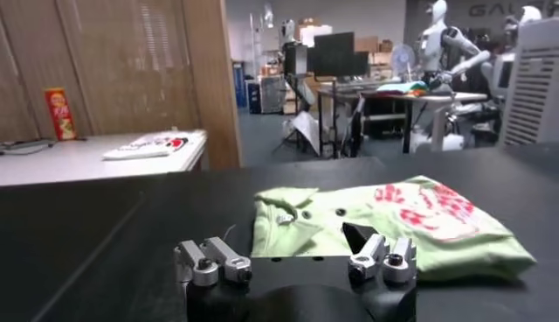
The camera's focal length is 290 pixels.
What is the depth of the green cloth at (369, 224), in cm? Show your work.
Real span ≈ 30.2 cm
Edge pixels: (256, 217), (512, 234)
Span in the image = sqrt((512 - 256)^2 + (234 - 217)^2) = 257 px
Depth = focal length * real span / span in the image = 290 * 30.2 / 257 = 34.1 cm
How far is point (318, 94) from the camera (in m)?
3.29
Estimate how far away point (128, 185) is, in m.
0.63
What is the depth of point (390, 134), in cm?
406.5
